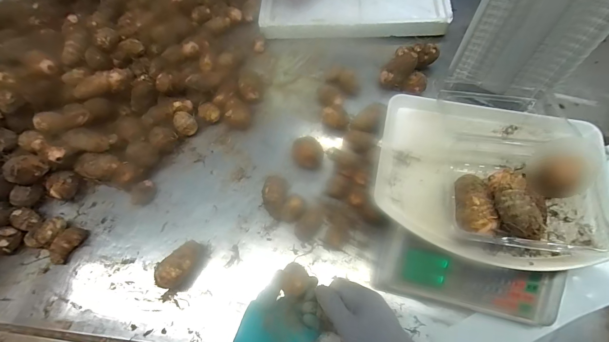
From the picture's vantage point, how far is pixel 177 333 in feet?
1.506

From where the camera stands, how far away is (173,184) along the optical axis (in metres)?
0.581

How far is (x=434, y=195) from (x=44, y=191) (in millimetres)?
723

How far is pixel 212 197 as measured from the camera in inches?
22.07

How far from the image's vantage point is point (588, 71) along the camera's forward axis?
0.660 meters

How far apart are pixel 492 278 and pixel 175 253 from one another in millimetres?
509

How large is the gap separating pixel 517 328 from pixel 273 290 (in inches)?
14.66

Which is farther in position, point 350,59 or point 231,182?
point 350,59

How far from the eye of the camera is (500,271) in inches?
16.41

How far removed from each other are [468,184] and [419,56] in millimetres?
372

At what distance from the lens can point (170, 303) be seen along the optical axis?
1.590 ft

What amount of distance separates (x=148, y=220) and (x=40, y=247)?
18.7cm

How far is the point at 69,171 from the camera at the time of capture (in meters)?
0.574

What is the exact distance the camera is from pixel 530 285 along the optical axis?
0.409 meters

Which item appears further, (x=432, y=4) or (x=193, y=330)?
(x=432, y=4)

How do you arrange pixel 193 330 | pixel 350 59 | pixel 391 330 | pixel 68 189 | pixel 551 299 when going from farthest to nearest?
pixel 350 59 > pixel 68 189 > pixel 193 330 > pixel 551 299 > pixel 391 330

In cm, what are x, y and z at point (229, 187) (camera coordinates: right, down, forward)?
(-14.5, 3.3, 56.6)

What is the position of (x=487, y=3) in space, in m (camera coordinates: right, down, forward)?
(0.294, -0.269, 0.471)

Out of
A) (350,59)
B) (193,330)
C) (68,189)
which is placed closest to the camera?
(193,330)

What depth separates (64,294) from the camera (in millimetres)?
502

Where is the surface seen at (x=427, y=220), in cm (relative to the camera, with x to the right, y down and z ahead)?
(16.4, 6.6, 39.2)

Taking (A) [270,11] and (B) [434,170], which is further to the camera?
(A) [270,11]

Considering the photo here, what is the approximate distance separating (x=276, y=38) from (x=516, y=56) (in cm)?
50.5
